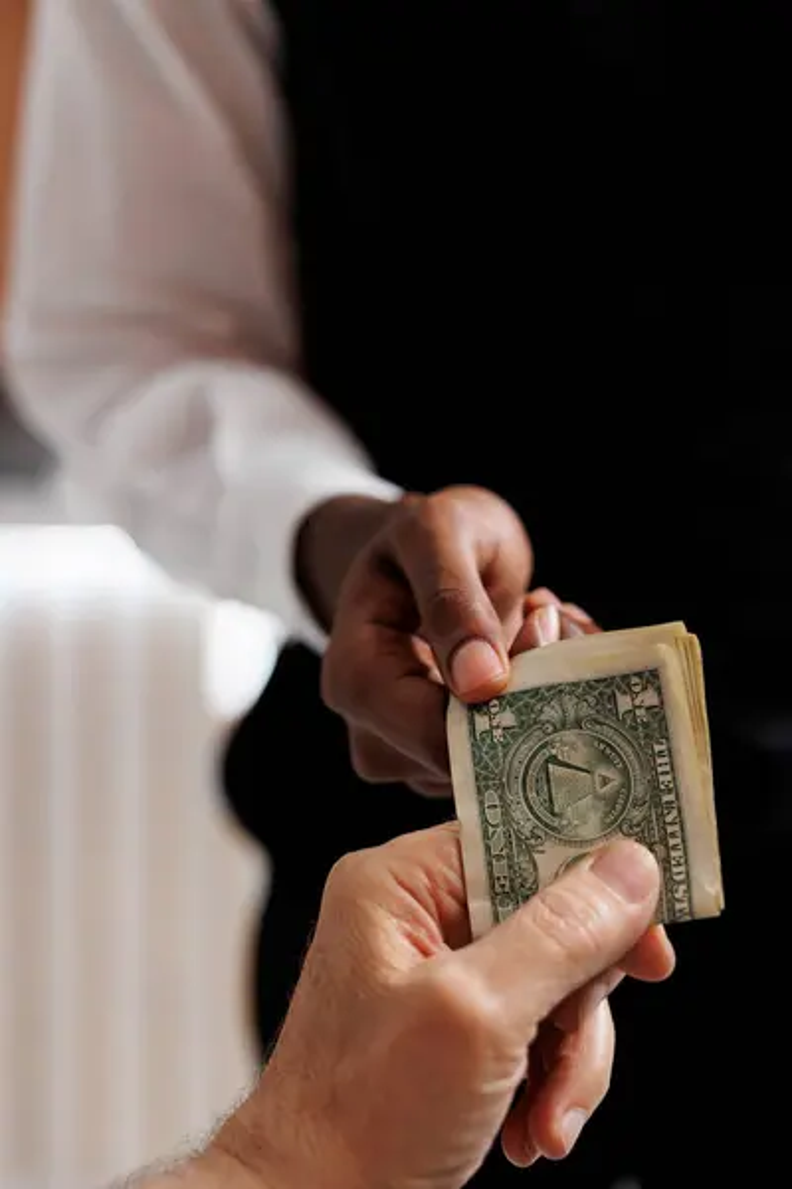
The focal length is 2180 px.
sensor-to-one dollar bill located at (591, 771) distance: 0.613 meters
